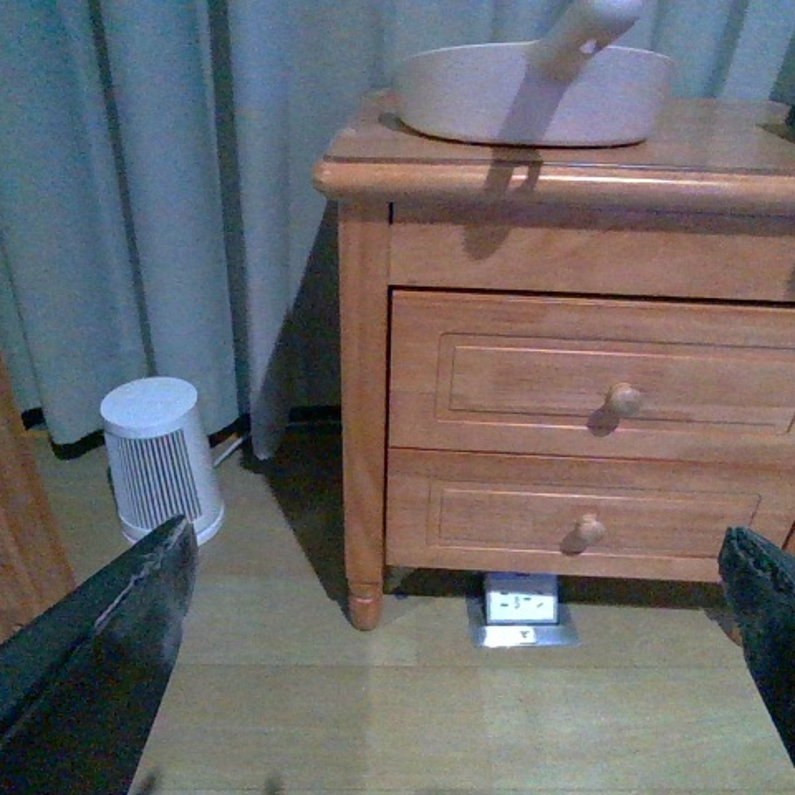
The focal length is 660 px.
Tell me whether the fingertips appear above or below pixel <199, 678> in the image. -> above
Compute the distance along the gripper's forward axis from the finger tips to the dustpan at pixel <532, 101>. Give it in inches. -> 16.0 inches
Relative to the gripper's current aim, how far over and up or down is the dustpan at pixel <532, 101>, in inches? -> right 3.2 inches; up 1.0 inches
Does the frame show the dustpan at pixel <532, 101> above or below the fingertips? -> above
